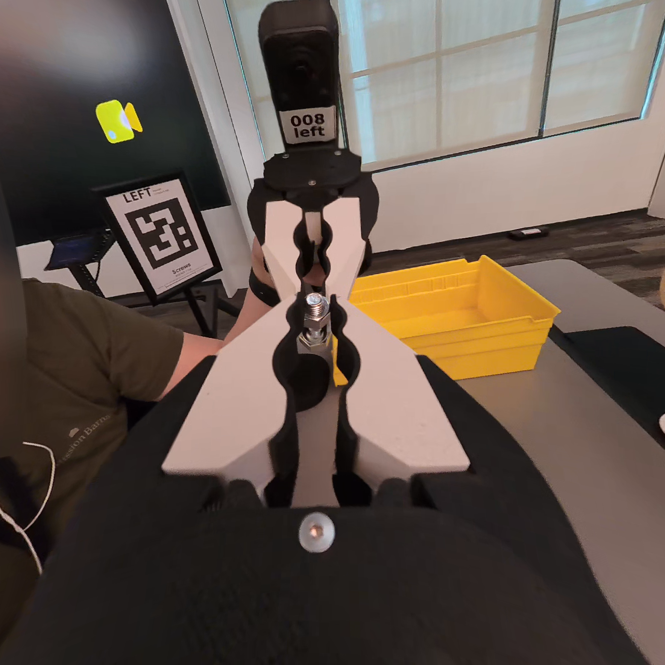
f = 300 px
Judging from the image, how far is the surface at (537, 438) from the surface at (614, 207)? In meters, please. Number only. 3.407
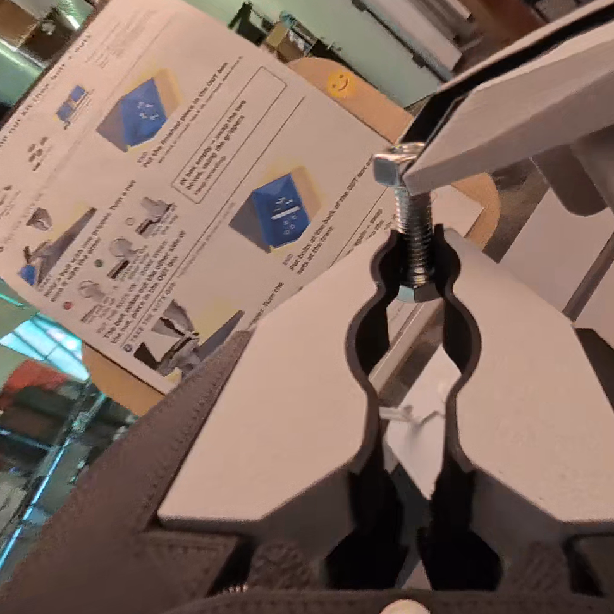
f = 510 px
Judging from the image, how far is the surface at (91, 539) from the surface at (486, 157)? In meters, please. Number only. 0.097
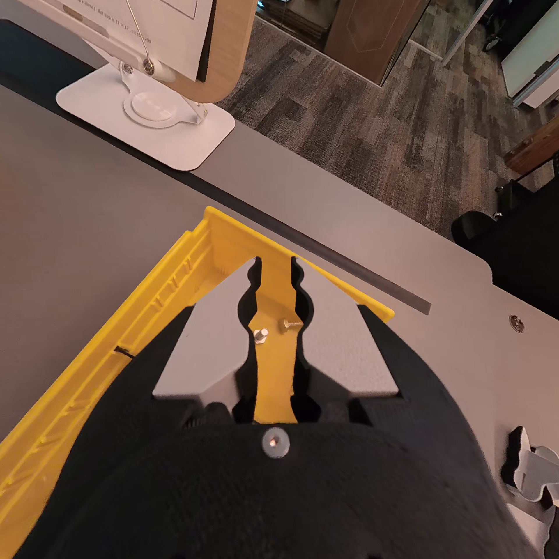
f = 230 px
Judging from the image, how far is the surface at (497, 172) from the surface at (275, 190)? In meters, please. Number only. 2.612
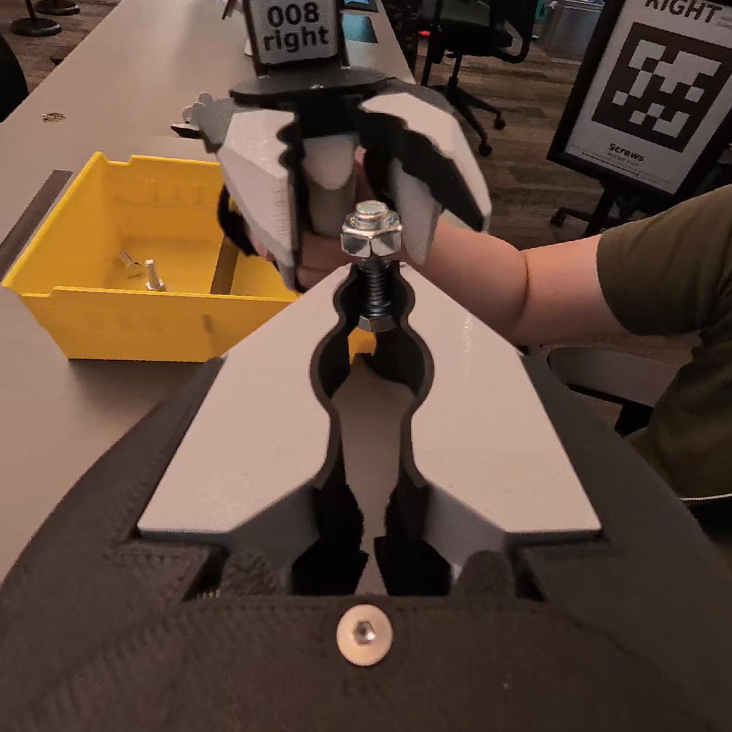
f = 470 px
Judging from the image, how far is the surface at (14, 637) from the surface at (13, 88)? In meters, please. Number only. 1.320
